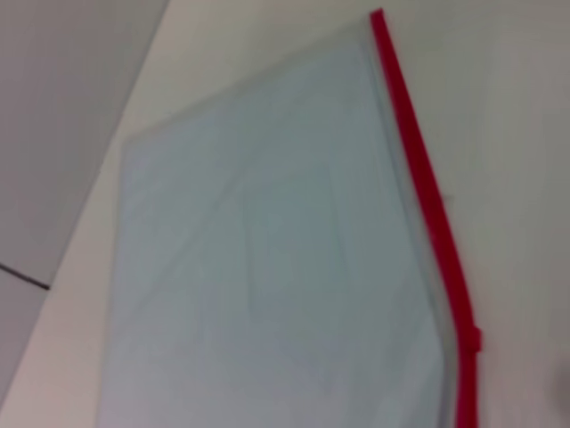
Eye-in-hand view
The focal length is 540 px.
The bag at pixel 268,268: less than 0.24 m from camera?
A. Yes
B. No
B.
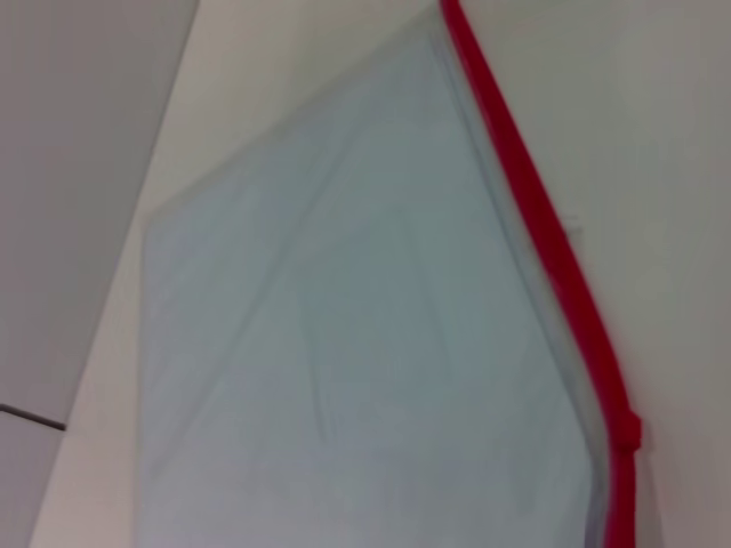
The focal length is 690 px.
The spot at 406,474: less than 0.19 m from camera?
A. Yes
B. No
B.
